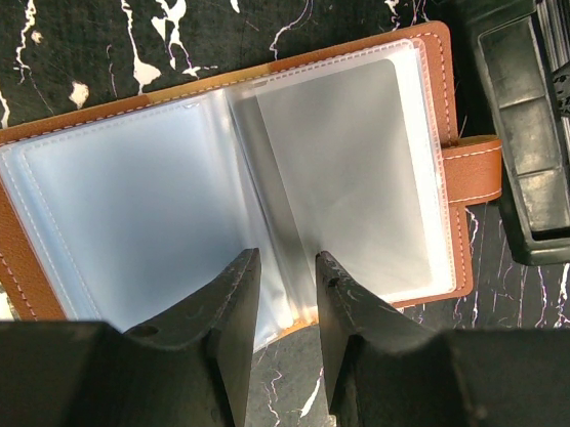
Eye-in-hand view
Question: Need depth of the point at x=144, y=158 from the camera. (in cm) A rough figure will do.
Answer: Approximately 13 cm.

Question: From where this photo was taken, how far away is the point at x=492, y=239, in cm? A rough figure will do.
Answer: Close to 21 cm.

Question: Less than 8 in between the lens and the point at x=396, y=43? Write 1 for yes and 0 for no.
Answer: 1

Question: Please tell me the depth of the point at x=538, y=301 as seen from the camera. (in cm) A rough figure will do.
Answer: Somewhere near 24 cm.

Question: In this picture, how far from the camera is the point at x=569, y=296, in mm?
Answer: Estimated at 250 mm.

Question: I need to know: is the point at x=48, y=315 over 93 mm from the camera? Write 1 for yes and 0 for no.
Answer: 1

